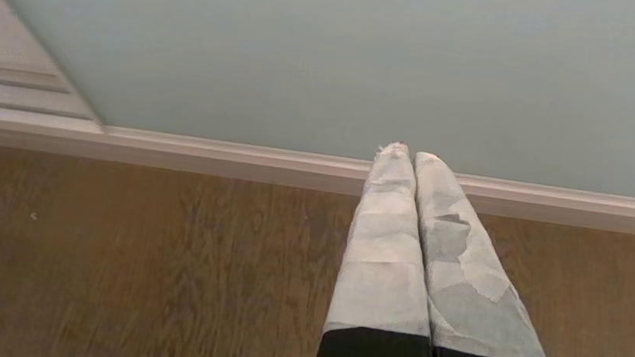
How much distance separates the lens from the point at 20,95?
0.779 m

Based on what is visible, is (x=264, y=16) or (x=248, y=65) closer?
(x=264, y=16)

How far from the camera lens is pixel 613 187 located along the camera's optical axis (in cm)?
62.4

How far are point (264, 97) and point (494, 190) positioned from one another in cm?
33.6

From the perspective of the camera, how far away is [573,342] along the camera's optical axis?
643 mm

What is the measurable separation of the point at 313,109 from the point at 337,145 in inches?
3.27

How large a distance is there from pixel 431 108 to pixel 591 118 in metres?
0.173

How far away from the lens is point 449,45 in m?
0.468

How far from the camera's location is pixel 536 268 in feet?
2.261

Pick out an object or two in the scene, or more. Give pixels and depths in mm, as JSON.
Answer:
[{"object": "wooden floor", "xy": [99, 298], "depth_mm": 704}]

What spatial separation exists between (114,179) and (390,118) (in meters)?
0.445

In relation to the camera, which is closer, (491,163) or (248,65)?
(248,65)

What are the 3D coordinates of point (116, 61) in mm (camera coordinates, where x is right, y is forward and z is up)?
(-228, 593, 134)

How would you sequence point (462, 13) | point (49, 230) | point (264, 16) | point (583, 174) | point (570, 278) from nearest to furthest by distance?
point (462, 13)
point (264, 16)
point (583, 174)
point (570, 278)
point (49, 230)

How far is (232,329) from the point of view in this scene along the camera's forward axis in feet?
2.212

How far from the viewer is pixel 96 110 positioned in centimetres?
70.3

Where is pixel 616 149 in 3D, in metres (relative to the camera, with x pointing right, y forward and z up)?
(0.353, 0.554, 0.035)

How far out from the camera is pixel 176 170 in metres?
0.788
